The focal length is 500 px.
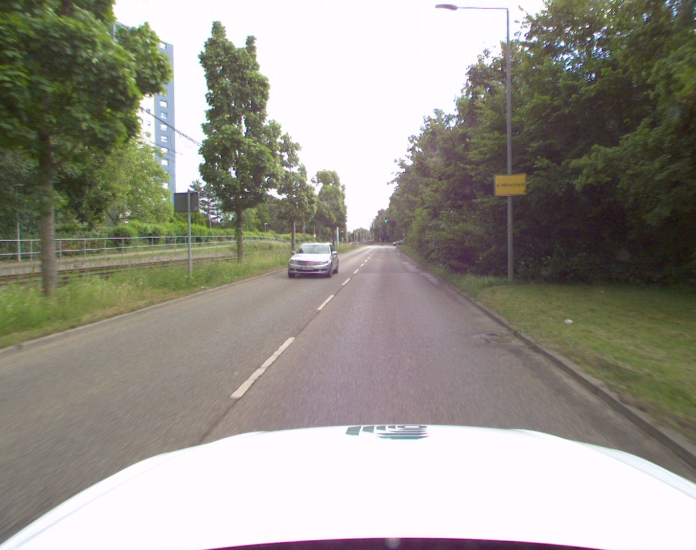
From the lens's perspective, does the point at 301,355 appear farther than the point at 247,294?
No

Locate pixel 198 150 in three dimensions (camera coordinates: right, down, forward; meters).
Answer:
(-6.41, -5.36, 21.55)

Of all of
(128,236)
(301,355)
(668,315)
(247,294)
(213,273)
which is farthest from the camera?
(128,236)

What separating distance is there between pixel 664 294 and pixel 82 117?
1268cm

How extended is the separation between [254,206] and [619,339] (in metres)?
18.1

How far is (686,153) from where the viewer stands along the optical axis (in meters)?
9.89

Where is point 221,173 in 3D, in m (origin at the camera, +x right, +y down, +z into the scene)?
(-5.31, -4.29, 21.05)

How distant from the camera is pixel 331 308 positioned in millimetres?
11154

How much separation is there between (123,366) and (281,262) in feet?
68.1

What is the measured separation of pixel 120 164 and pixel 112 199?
2.88 m

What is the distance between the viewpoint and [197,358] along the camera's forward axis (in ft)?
22.2

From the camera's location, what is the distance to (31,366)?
6467 millimetres

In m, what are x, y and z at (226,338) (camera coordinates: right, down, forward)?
(-1.88, 0.95, 8.03)

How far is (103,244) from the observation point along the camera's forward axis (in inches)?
1416

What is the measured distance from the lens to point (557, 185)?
12.7m

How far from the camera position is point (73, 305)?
9.94 m

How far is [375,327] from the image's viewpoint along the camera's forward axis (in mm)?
8695

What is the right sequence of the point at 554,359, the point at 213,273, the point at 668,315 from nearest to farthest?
1. the point at 554,359
2. the point at 668,315
3. the point at 213,273

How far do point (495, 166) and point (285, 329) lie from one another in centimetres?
1141

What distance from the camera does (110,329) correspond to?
29.3 ft

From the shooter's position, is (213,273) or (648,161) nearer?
(648,161)

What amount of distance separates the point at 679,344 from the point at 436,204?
17.3m

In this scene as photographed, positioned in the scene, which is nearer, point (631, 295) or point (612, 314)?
point (612, 314)
